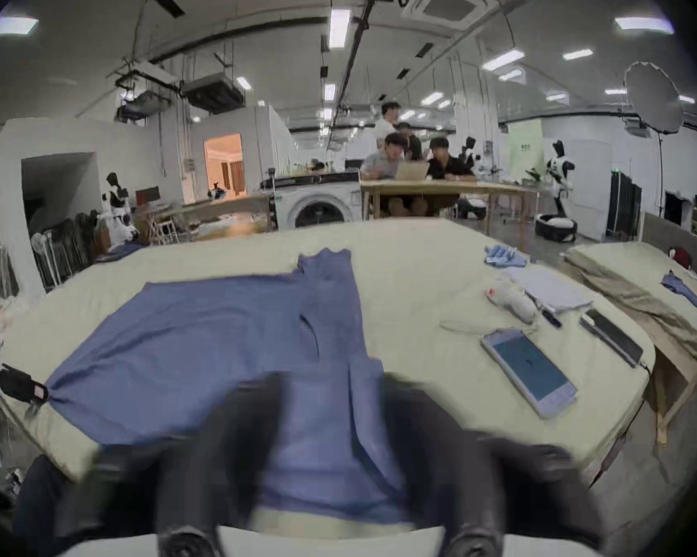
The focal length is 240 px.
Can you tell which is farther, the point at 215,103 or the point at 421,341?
the point at 215,103

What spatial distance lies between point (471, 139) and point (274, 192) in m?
3.844

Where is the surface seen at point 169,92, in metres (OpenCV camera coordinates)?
(-4.349, -4.633, 3.413)

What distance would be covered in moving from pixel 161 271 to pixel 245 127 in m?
6.307

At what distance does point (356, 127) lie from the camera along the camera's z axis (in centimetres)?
746.2

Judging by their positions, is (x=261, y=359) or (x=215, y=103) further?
(x=215, y=103)

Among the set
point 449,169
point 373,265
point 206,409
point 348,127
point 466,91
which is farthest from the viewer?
point 348,127

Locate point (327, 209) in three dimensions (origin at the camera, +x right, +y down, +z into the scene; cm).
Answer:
(-13.8, -47.8, 157.1)

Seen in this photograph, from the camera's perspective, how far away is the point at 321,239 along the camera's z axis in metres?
0.859

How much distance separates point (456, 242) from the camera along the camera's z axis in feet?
2.519

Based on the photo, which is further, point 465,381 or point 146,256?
point 146,256

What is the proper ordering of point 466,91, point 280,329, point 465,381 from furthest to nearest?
point 466,91, point 280,329, point 465,381

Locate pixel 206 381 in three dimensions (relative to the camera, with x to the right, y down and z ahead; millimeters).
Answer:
(-181, 136, 250)

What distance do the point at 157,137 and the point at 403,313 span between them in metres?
7.121

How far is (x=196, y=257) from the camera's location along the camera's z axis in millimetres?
761

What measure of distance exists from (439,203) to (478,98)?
5.471 metres

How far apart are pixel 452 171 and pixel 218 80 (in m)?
5.028

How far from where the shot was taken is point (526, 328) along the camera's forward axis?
1.027ft

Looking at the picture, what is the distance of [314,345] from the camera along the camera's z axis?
12.63 inches

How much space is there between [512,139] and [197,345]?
19.576 feet

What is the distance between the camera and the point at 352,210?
1574mm

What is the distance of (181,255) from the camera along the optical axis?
0.812 meters

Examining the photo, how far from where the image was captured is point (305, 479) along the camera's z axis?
123mm
